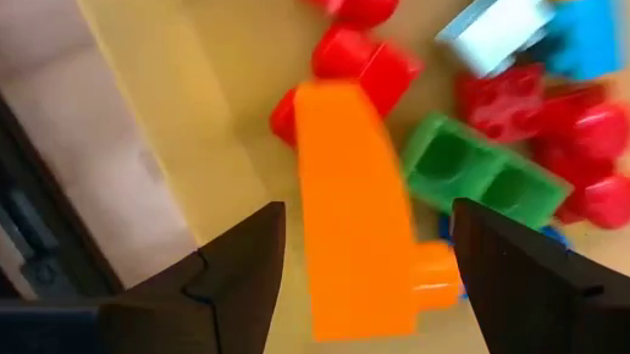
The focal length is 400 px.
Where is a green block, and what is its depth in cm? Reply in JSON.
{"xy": [476, 167], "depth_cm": 16.2}
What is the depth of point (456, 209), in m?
0.105
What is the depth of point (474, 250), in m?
0.092
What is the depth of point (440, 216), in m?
0.201
